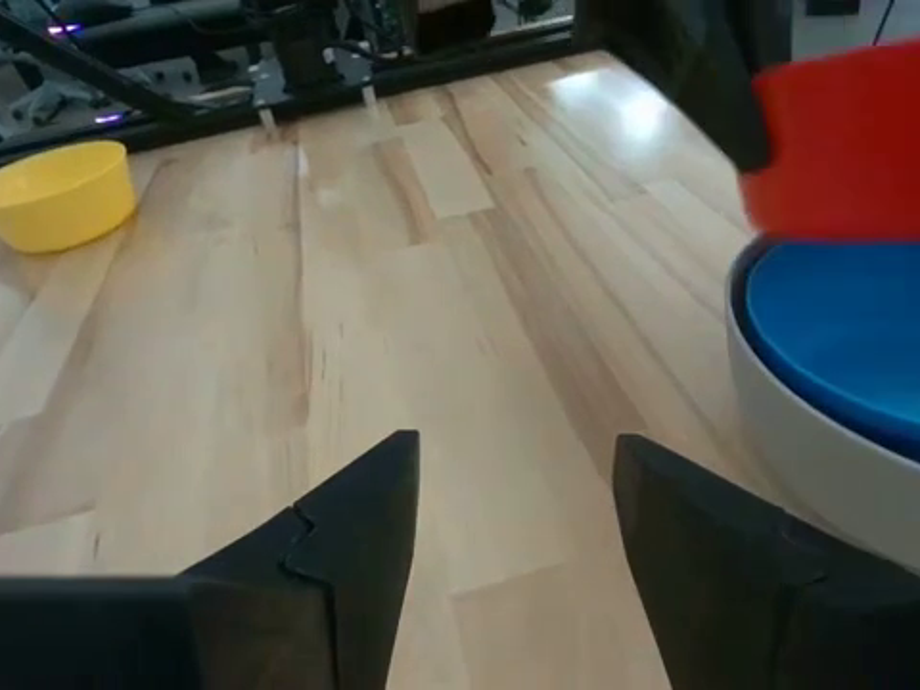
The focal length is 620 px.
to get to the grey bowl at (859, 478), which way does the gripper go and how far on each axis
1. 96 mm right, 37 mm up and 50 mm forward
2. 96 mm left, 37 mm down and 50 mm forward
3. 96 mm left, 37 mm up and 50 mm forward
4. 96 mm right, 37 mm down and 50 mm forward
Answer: 4
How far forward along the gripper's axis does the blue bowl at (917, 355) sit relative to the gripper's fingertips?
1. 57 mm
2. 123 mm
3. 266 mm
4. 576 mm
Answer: 2
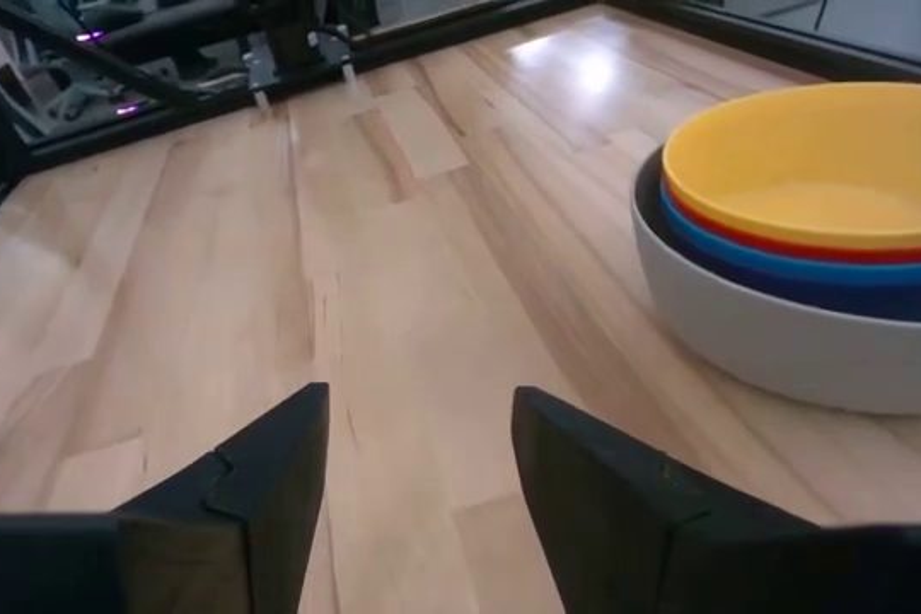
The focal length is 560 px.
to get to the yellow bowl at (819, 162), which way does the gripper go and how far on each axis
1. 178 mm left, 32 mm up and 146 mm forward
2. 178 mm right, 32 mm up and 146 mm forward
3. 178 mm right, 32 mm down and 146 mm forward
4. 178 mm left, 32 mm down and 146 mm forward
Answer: 2
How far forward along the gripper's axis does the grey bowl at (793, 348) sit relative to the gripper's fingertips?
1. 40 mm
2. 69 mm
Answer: 2
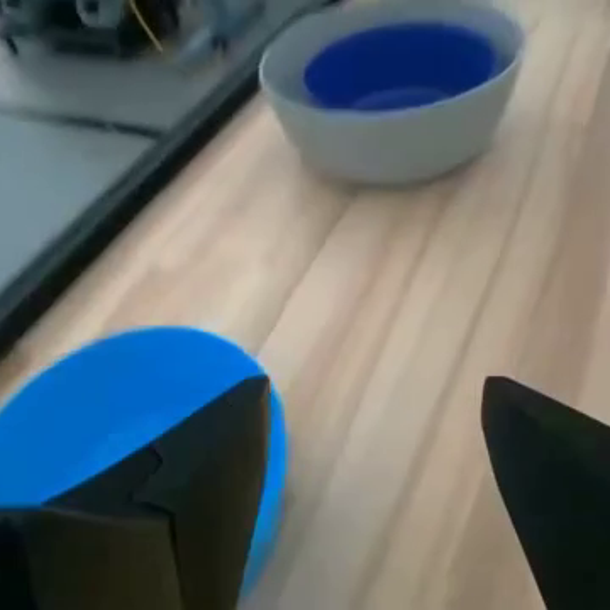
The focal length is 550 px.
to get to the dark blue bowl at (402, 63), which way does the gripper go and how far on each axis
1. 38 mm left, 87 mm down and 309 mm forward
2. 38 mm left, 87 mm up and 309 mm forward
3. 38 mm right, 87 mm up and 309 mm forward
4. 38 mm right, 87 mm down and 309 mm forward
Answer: 3
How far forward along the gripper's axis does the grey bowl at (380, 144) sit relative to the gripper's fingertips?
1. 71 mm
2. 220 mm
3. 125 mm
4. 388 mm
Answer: 2
